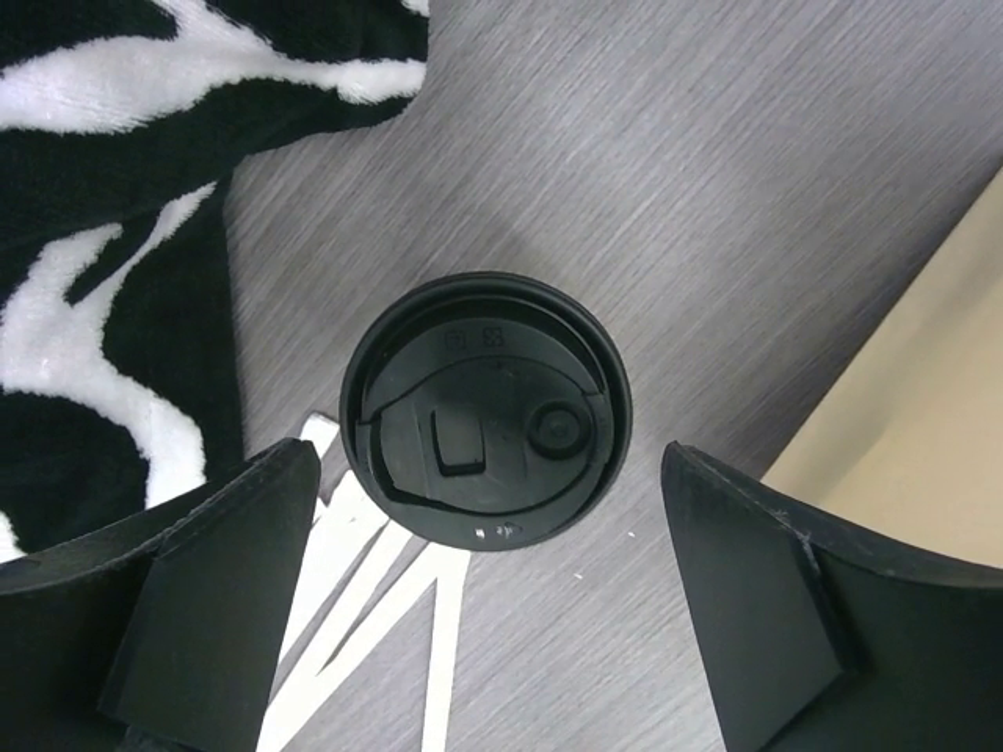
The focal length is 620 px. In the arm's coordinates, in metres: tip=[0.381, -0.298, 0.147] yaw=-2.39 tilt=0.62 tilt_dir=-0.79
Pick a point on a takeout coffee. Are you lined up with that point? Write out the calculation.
Takeout coffee: pixel (485, 409)
Where the gripper would land if it went straight down: (491, 421)
Offset right in the image ~ -0.002 m
Offset up in the image ~ 0.003 m
Image right, in the arm's axes = (cos(yaw), sin(yaw)) = (cos(-2.39), sin(-2.39)) = (-0.731, -0.683)
Image up, in the arm's axes = (-sin(yaw), cos(yaw)) = (0.683, -0.731)
Move = offset right * image right + offset up * image up = -0.002 * (-0.731, -0.683) + 0.003 * (0.683, -0.731) = (0.004, -0.001) m
New position = tip + move = (0.381, -0.298) + (0.004, -0.001) = (0.385, -0.299) m
Distance to move = sqrt(0.004**2 + (-0.001)**2) = 0.004 m
Lined up (within 0.02 m)? 0.004 < 0.02, so yes
